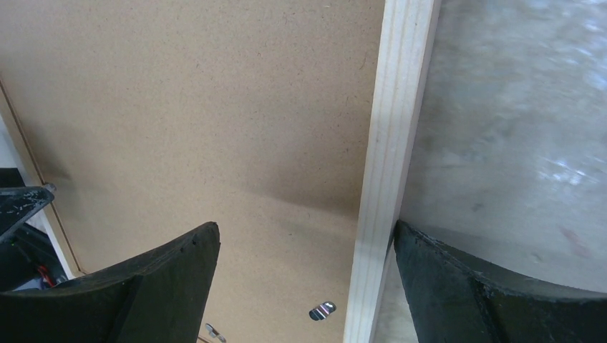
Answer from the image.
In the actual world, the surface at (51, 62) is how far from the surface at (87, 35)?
52 millimeters
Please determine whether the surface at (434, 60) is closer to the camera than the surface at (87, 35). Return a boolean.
true
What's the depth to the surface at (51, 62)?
210 millimeters
